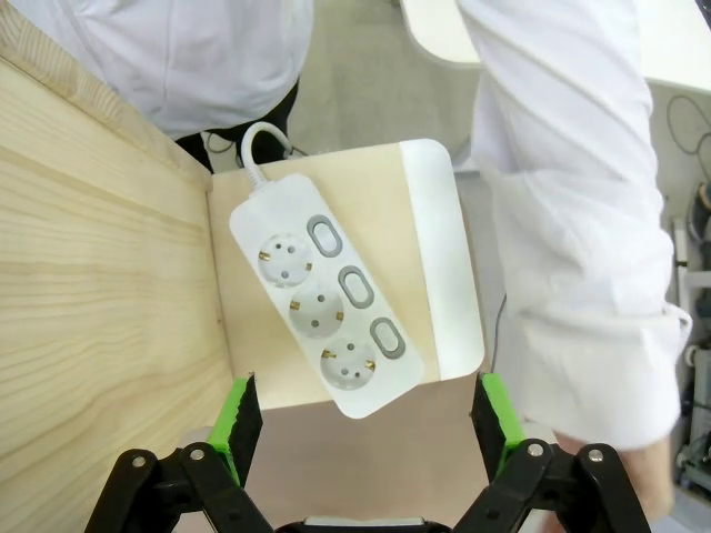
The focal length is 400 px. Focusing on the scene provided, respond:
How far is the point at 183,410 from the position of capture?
208 mm

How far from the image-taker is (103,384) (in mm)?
135

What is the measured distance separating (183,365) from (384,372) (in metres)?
0.137

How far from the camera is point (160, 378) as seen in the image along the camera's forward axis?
0.189 meters

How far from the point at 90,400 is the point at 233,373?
7.82 inches

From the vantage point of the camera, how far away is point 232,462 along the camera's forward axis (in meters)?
0.098

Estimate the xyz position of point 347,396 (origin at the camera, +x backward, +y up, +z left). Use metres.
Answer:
(-0.278, -0.087, 0.006)

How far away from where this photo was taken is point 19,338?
9.1 cm

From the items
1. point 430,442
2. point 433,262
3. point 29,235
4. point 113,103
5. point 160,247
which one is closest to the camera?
point 29,235

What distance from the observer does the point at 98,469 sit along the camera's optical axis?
115mm

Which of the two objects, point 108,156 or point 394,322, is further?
point 394,322

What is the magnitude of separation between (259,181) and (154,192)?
98 mm

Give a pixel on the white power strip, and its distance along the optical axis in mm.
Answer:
(328,317), 282 mm

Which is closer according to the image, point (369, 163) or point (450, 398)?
point (369, 163)

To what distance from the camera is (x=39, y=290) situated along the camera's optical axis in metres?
0.105

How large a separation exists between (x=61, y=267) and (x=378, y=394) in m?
0.220

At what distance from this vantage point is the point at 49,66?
10.3 cm

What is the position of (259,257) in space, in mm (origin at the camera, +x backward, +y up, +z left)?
(-282, 12, 69)
